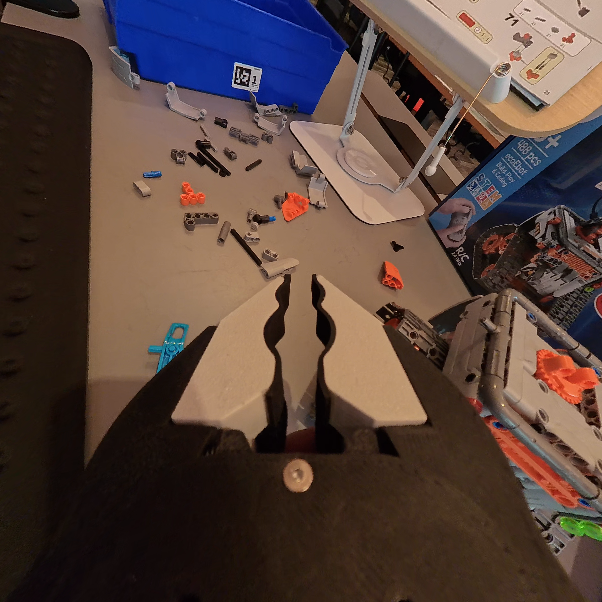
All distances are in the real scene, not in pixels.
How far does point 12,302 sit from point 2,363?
0.117ft

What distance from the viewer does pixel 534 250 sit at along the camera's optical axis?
0.945 feet

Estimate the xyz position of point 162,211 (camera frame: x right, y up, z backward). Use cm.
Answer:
(-12.8, 8.3, -23.4)

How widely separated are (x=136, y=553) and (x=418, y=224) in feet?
1.459

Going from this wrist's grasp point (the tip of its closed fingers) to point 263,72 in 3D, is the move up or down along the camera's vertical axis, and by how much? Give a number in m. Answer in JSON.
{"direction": "up", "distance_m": 0.314}

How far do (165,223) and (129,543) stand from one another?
237 millimetres

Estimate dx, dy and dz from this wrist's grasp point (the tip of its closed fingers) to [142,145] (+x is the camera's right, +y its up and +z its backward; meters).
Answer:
(-0.167, 0.148, -0.112)

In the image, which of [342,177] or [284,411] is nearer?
[284,411]

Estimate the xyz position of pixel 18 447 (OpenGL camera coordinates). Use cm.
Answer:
(-13.0, -6.8, -11.7)

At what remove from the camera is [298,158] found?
0.343 meters

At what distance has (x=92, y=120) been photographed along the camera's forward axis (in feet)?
0.843

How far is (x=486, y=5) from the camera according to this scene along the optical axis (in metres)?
0.234

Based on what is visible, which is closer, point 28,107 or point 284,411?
point 284,411

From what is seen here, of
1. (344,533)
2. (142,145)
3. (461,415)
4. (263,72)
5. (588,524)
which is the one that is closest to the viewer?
(344,533)

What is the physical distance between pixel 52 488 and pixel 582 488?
232 millimetres

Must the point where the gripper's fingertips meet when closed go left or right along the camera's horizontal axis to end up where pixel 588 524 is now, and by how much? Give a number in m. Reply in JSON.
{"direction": "right", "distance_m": 0.133}

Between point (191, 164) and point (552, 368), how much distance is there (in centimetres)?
34.6

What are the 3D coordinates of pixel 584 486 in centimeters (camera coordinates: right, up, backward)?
(11.6, -7.6, -10.4)

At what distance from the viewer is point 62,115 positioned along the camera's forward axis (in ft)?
0.724

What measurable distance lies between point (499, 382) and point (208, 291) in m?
0.198

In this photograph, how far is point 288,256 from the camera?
10.37 inches

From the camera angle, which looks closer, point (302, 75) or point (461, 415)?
point (461, 415)

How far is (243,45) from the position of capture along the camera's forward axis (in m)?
0.327

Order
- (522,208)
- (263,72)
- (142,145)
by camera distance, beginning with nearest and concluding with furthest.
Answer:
(142,145) → (522,208) → (263,72)

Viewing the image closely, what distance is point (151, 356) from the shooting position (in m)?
0.173

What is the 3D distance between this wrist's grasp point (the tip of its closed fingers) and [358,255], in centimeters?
17.3

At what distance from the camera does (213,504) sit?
0.149ft
